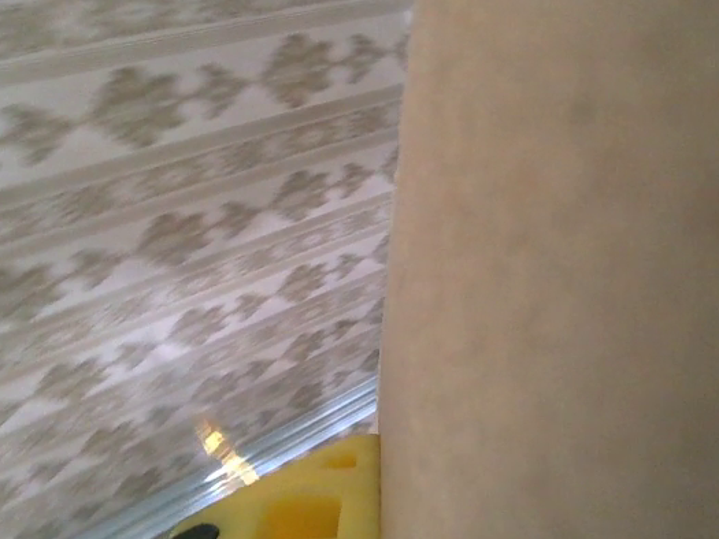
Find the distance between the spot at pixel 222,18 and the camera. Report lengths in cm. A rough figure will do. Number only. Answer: 39
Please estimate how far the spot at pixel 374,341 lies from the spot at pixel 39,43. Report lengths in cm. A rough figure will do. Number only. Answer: 65
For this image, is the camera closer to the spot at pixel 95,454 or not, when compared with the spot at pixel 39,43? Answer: Nope
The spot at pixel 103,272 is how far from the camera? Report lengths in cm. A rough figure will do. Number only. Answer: 49
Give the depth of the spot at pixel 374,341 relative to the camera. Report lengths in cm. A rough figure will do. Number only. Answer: 89
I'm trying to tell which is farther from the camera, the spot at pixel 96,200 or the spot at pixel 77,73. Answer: spot at pixel 96,200
